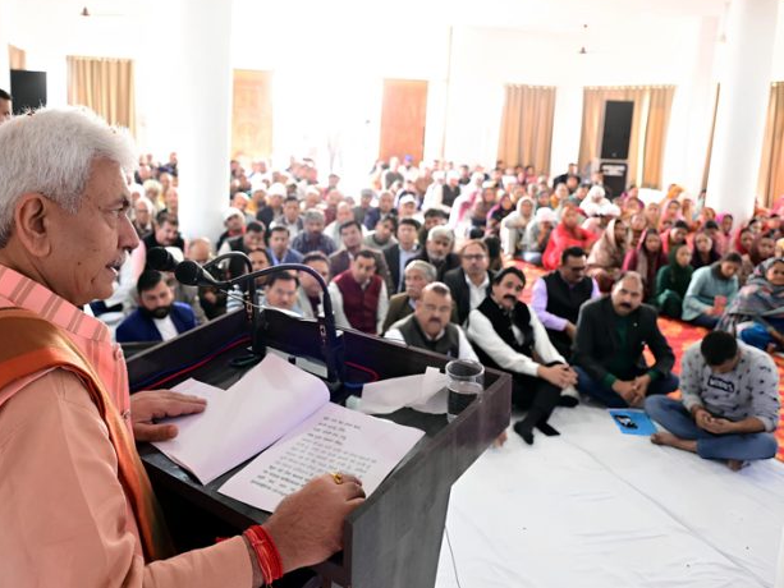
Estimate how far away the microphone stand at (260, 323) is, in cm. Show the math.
Edges: (193, 283), (326, 284)
Real size ~ 23.8 cm
Apparent size = sqrt((326 - 193)**2 + (284 - 283)**2) = 133 px
Focal length ~ 660 px
Distance from the camera = focal length * real size / apparent size = 660 * 23.8 / 133 = 118.1 cm
